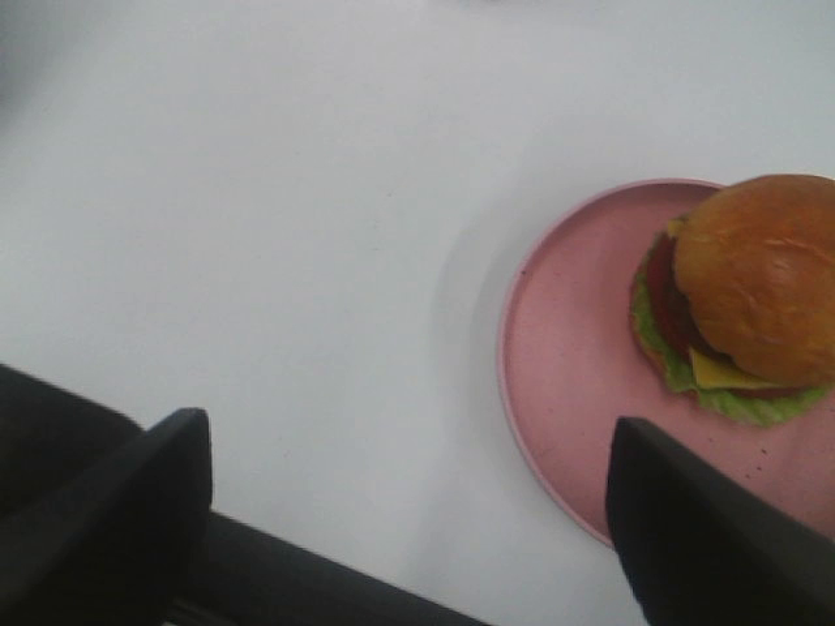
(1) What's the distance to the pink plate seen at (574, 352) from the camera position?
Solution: The z-distance from the camera to the pink plate seen at (574, 352) is 339 mm.
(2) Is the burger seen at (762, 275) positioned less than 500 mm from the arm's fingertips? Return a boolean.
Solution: True
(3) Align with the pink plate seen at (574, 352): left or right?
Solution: With the gripper as reference, the pink plate seen at (574, 352) sits to the right.
